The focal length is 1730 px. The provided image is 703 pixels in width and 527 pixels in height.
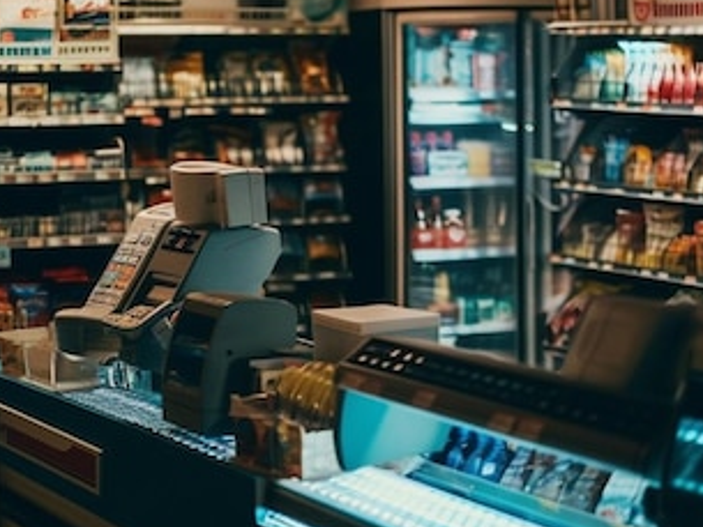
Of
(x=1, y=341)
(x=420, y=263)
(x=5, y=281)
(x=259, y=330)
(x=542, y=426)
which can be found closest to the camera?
(x=542, y=426)

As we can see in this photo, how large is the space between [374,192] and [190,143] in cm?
105

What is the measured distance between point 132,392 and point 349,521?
161cm

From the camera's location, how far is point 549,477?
3.61 meters

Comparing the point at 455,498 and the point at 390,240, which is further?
the point at 390,240

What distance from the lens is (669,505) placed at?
294 cm

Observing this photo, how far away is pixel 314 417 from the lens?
3875 mm

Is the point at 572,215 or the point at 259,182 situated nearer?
the point at 259,182

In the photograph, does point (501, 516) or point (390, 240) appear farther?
point (390, 240)

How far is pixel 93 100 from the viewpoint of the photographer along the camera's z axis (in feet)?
24.5

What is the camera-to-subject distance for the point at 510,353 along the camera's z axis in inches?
355

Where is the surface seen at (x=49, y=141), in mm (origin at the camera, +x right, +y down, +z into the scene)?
(-1352, -547, 7748)

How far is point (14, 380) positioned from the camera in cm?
522

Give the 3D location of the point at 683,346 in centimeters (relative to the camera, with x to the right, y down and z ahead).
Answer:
(61, 15, 321)

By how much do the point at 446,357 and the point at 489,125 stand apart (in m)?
5.61

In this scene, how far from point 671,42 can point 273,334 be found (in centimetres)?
386

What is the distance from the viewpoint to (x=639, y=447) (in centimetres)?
299

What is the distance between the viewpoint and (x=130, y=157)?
8.06 metres

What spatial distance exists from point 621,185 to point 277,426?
4.23m

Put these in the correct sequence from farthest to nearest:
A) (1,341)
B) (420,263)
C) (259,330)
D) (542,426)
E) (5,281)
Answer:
(420,263) → (5,281) → (1,341) → (259,330) → (542,426)

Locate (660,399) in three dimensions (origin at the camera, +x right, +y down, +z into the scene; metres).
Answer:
(0.56, 0.25, 3.16)

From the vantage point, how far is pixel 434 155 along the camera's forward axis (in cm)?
877

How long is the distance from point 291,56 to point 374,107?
19.8 inches
